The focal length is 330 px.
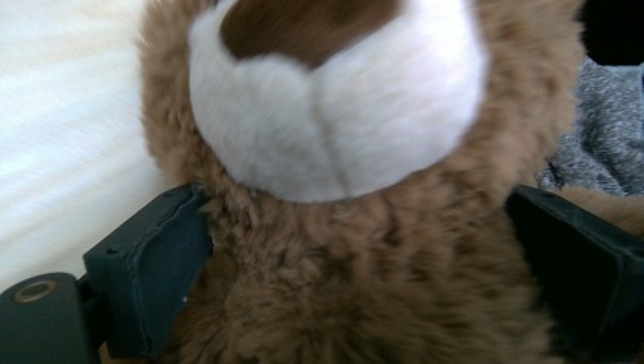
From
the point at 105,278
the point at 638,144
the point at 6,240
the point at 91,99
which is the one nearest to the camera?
the point at 105,278

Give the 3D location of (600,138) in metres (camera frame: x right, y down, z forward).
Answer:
(0.200, -0.031, 0.234)

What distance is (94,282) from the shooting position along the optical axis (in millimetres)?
62

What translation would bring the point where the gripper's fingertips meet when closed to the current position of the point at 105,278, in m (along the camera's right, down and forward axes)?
(-0.050, 0.011, -0.052)

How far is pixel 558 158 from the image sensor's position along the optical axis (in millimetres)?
228

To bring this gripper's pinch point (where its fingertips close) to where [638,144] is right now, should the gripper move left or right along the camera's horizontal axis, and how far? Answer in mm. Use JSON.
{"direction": "right", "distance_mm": 215}

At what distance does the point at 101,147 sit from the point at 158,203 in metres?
0.07

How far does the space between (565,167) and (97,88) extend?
28.0 centimetres

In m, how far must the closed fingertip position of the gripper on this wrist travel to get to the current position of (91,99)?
0.11

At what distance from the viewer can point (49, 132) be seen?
4.95 inches

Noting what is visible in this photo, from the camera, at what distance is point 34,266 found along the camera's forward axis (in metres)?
0.12

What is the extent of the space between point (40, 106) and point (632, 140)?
34.8 centimetres

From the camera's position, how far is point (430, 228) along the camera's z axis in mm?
81

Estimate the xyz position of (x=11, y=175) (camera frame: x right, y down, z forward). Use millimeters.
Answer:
(-112, -3, 118)

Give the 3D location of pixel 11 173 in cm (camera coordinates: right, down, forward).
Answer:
(-11.2, -0.3, 11.8)

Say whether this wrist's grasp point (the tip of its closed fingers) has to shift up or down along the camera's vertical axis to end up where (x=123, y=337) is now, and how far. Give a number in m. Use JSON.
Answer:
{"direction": "down", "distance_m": 0.023}

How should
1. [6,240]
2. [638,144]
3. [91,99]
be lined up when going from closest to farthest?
1. [6,240]
2. [91,99]
3. [638,144]

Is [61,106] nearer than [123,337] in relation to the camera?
No

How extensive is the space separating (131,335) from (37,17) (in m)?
0.14

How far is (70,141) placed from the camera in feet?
0.42

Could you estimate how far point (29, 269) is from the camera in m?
0.11

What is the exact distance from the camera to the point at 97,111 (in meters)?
0.13

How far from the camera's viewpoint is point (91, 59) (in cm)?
13.7

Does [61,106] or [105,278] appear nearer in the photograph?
[105,278]

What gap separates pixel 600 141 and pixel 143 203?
29.2cm

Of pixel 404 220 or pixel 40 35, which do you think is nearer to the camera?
pixel 404 220
